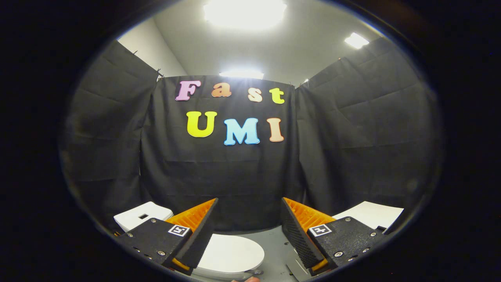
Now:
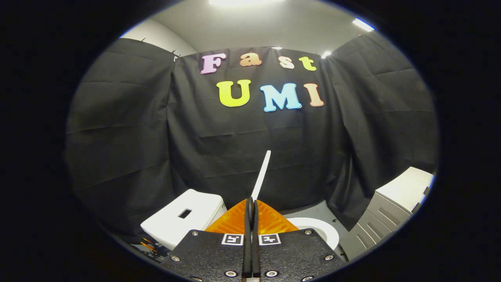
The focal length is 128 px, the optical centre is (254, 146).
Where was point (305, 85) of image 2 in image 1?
[268, 120]
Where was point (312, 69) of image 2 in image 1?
[280, 102]
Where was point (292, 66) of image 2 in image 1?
[260, 99]
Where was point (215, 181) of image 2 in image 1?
[176, 199]
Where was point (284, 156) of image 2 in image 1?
[239, 185]
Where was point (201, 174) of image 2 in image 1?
[165, 194]
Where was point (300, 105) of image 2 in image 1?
[258, 141]
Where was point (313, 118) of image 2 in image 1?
[271, 152]
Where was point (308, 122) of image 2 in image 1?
[265, 157]
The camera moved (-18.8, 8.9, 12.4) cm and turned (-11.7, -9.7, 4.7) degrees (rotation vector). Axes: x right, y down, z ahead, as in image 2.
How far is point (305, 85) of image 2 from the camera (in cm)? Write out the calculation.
In image 1: (268, 120)
Lens distortion: too large to triangulate
Estimated depth ≈ 109.8 cm
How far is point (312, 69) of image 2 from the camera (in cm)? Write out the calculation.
In image 1: (280, 102)
Lens distortion: too large to triangulate
Estimated depth ≈ 111.4 cm
